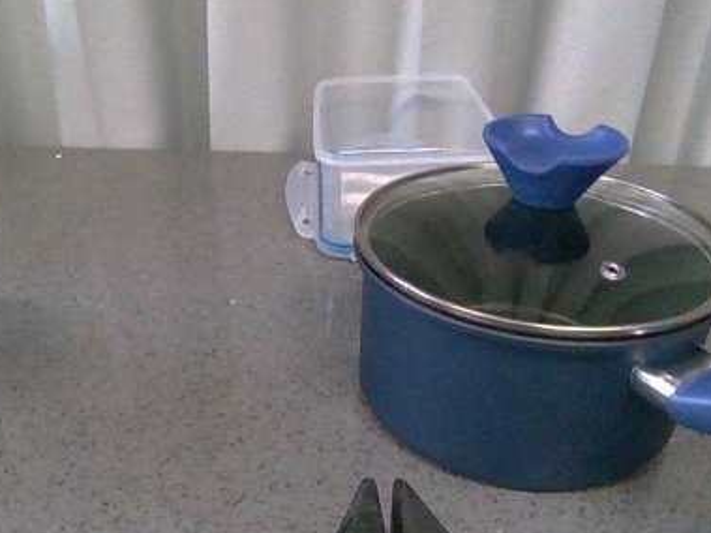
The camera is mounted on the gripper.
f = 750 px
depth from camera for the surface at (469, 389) I'd say 30.9 cm.
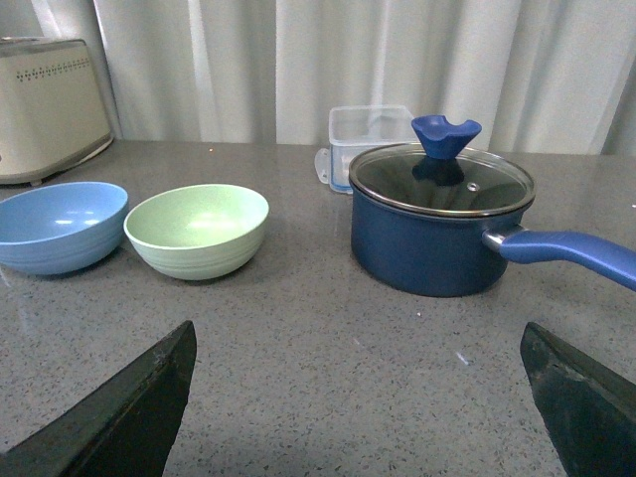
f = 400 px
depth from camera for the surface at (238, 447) I'd say 23.6 cm.
